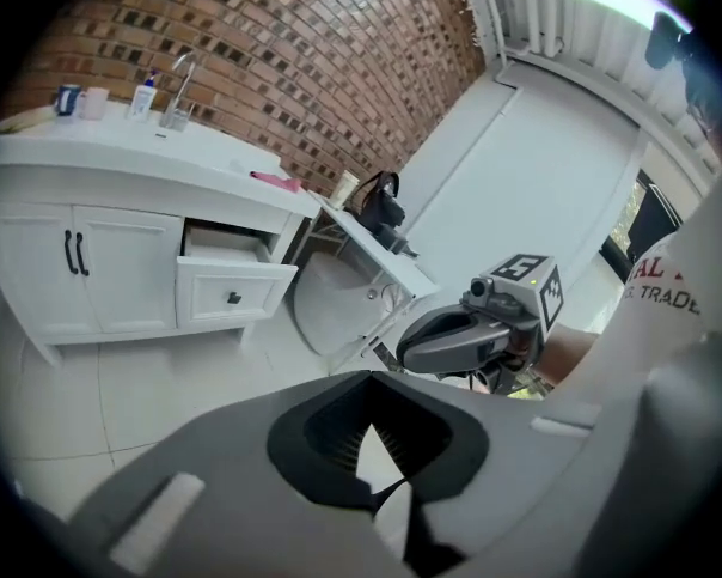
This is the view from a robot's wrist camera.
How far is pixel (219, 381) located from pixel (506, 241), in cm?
approx. 192.1 cm

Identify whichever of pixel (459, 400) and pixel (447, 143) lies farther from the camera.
pixel (447, 143)

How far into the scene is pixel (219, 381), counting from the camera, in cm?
approx. 65.8 cm

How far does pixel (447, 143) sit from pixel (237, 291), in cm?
approx. 201.9 cm

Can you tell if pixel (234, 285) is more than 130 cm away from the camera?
no

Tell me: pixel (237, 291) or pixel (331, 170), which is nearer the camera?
pixel (237, 291)

